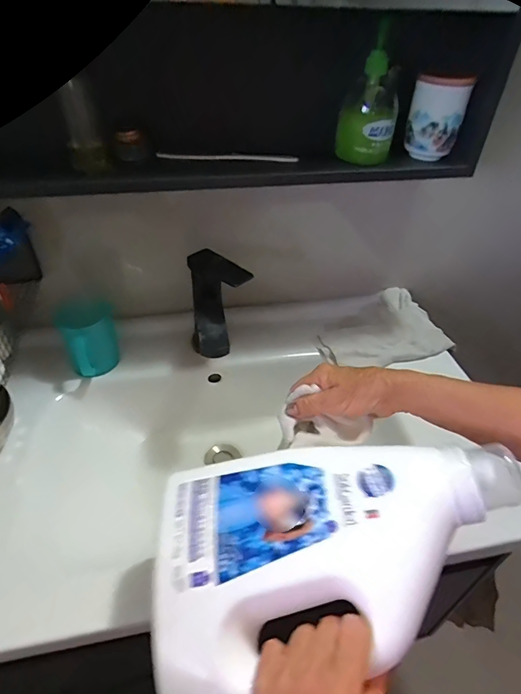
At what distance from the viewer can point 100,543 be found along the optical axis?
59.7cm

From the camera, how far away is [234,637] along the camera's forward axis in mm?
320

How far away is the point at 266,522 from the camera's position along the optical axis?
34.1cm

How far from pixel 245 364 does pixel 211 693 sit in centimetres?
45.1

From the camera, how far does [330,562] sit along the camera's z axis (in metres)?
0.316

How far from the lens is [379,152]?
533mm

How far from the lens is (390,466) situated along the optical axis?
338 millimetres

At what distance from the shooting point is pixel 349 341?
0.740m

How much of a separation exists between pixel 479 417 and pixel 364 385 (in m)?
0.102

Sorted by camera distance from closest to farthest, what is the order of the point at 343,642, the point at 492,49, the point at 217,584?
the point at 343,642, the point at 217,584, the point at 492,49

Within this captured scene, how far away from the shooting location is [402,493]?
322 millimetres

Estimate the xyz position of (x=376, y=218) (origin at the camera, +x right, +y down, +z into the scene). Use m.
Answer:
(0.284, -0.316, 1.047)

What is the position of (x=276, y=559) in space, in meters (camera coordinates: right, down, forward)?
(0.012, 0.161, 0.323)

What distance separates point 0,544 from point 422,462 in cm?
50.4

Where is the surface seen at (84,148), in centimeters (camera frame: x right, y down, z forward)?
(-21.0, -23.8, 51.0)

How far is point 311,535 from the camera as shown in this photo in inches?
12.78

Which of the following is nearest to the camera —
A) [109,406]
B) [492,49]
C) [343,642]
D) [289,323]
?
[343,642]

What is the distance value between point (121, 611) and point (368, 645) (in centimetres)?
27.0

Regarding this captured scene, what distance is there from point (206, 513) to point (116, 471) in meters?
0.341

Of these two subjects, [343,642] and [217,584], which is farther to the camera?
[217,584]

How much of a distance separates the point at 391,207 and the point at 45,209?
0.722 m

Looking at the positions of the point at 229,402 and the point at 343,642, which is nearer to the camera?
the point at 343,642

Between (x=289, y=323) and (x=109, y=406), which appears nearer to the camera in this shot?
(x=109, y=406)
